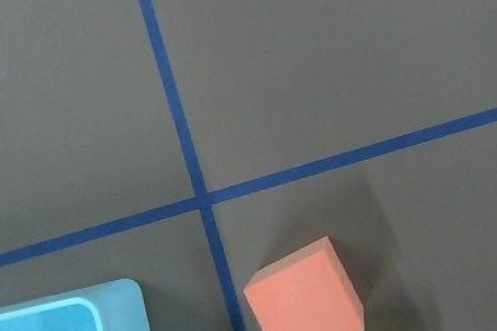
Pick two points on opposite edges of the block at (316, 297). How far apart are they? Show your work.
Physical size: about 6.8 cm
Opposite edges: (261, 325), (350, 281)
Size in pixels = sqrt((350 - 261)^2 + (325 - 281)^2) = 99 px
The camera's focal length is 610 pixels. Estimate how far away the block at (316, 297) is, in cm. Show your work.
Depth = focal length * physical size / size in pixels = 610 * 6.8 / 99 = 41.9 cm
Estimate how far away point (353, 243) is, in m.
0.471
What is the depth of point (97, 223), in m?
0.488
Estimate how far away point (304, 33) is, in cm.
48.4
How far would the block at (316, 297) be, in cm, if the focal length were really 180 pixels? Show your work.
Depth = focal length * physical size / size in pixels = 180 * 6.8 / 99 = 12.4 cm
